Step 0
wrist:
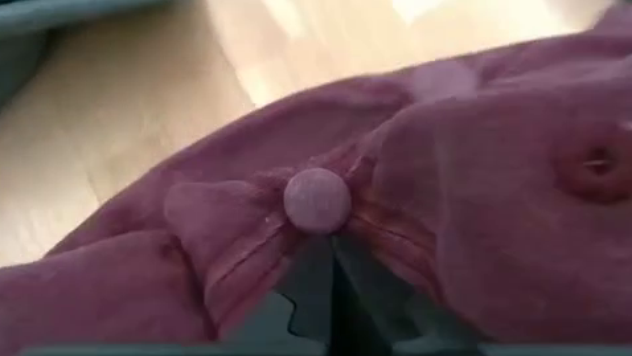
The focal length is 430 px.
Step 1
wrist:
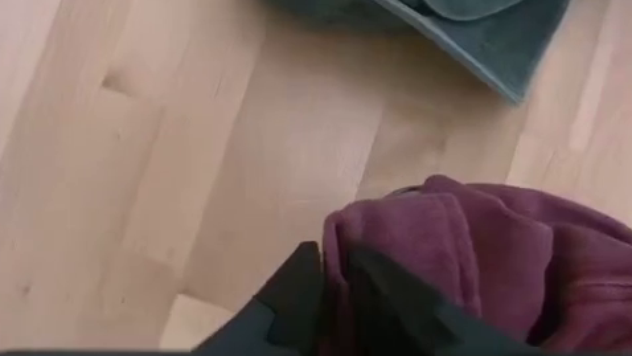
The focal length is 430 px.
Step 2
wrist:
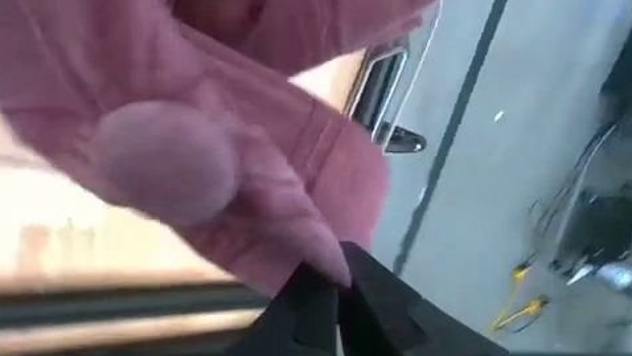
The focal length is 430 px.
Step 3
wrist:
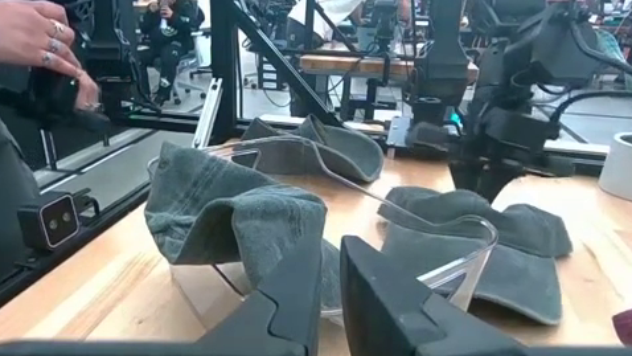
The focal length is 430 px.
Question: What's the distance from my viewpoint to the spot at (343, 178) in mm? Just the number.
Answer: 644

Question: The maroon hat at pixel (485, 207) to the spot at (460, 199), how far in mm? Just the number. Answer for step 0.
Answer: 5

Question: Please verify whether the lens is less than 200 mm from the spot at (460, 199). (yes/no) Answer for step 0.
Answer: yes

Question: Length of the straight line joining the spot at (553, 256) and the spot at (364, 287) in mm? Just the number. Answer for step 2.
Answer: 3214

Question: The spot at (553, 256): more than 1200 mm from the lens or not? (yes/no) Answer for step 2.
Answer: yes

